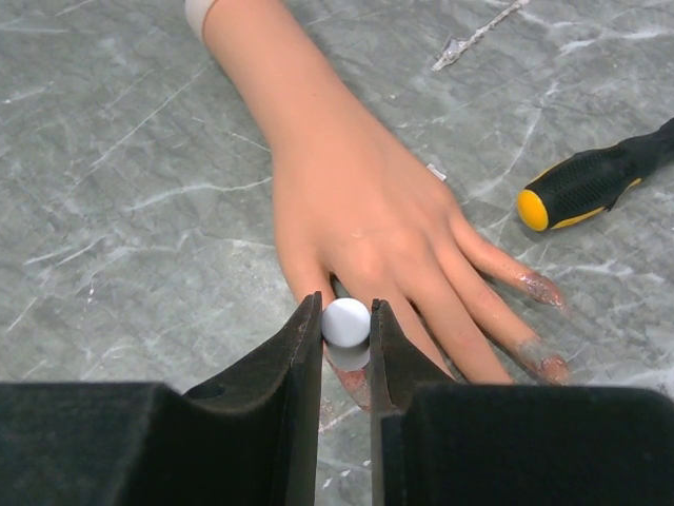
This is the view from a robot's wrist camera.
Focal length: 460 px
Q: How far away does the spot at pixel (238, 254) sit from the point where this was shot, in cm?
A: 23.3 cm
Q: Please estimate how far the spot at pixel (663, 120) lies from the spot at pixel (266, 108). Use cm.
A: 21.1 cm
Q: The spot at pixel (286, 192) — depth, in cm?
A: 20.9 cm
Q: I want to know how far the spot at pixel (663, 120) is from the camera. Use cm.
A: 23.5 cm
Q: From the camera's point of view, which is nearer: the spot at pixel (389, 39) or the spot at pixel (266, 108)?
A: the spot at pixel (266, 108)
Q: Given 40 cm, is the spot at pixel (536, 192) nearer the camera than that? (Y/N)
A: Y
Q: What depth does the camera see the spot at pixel (566, 121) at, in cm?
A: 23.9 cm
